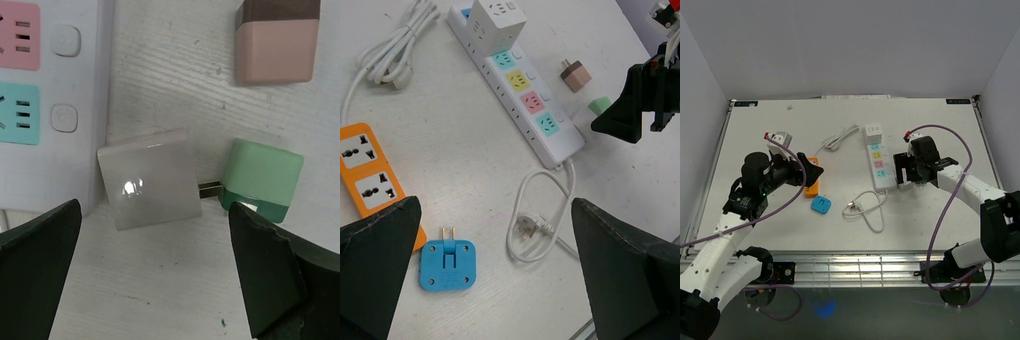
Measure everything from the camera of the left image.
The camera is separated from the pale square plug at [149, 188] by 17 centimeters.
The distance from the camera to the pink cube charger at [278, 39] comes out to 16 centimeters.
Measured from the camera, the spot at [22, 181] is 17 centimeters away.
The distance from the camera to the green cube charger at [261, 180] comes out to 17 centimeters.
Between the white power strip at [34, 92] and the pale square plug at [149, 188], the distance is 9 centimeters.
